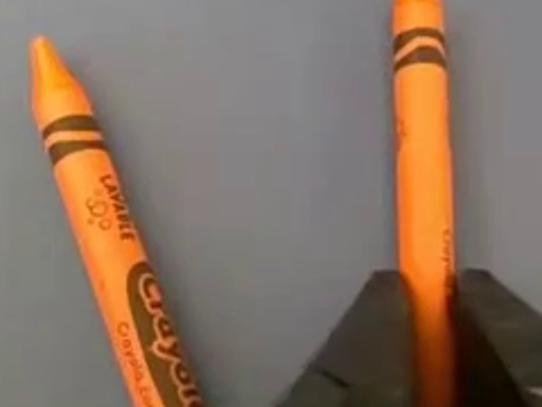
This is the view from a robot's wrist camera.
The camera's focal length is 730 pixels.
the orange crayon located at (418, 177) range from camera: 10.3 cm.
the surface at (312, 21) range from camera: 11.9 cm.
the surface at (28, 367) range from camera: 10.8 cm.
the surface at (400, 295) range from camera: 9.5 cm.
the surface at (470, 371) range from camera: 8.7 cm.
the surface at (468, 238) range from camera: 10.7 cm.
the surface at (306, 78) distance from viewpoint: 11.7 cm.
